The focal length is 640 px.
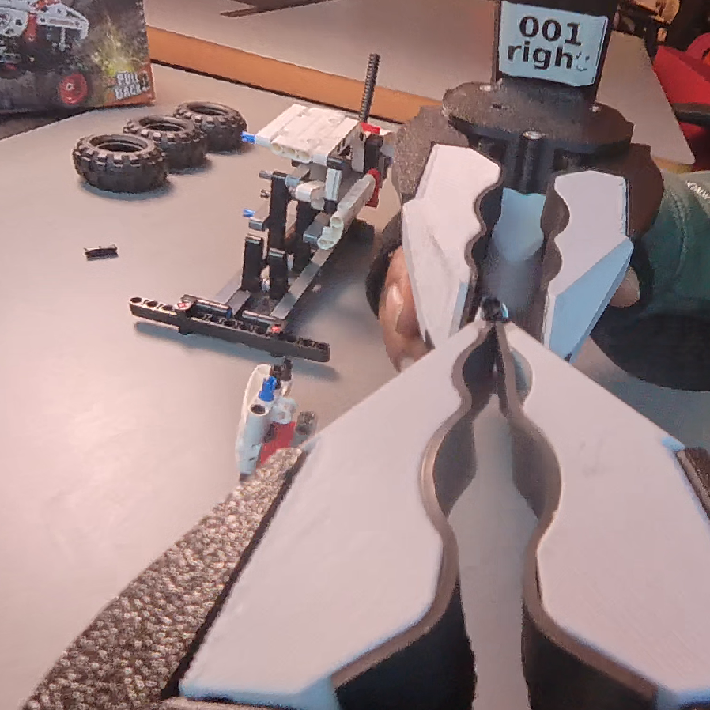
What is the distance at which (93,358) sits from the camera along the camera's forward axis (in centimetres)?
33.7

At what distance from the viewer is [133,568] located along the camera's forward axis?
0.780 feet

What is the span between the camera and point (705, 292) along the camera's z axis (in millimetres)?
343

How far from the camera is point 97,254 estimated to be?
41.5cm

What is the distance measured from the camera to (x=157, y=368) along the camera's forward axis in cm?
33.3

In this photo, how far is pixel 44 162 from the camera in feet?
1.718

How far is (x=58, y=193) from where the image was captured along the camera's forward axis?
485 mm

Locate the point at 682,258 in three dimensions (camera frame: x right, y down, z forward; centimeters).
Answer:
(18.9, -5.5, 33.4)

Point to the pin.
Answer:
(494, 311)

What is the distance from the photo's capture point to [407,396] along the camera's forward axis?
0.360ft

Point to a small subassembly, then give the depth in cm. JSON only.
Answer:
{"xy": [266, 418], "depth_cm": 25.3}
